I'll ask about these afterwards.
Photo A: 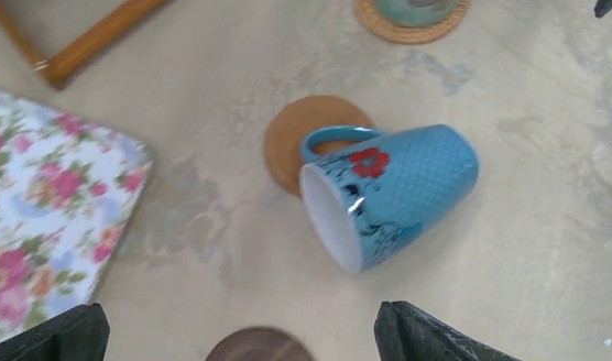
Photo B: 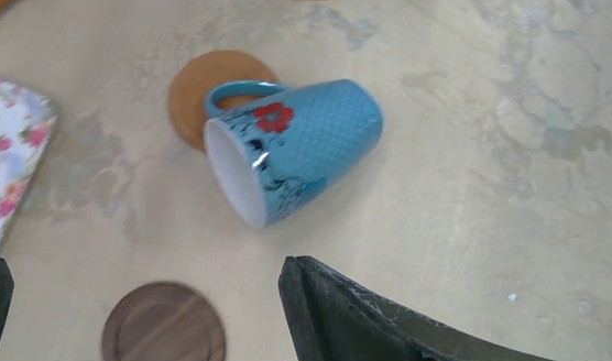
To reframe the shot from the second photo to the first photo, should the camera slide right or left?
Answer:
left
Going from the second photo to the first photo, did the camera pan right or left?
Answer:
left
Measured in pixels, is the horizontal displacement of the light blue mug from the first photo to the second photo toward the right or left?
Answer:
left
